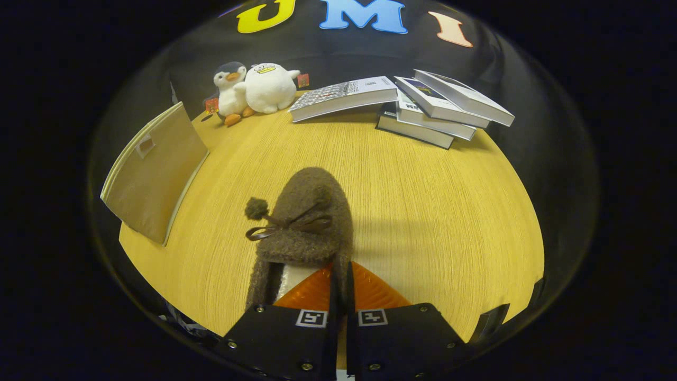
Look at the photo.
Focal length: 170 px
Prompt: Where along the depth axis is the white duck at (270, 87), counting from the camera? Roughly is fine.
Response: around 13 in

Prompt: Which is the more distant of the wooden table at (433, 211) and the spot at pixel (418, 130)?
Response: the spot at pixel (418, 130)

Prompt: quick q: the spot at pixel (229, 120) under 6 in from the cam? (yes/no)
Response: no

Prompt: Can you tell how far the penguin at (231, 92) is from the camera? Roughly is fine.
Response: around 13 in

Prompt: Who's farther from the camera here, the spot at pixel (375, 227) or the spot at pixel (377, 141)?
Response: the spot at pixel (377, 141)

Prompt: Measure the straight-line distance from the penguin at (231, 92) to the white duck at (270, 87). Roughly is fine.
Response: around 5 in

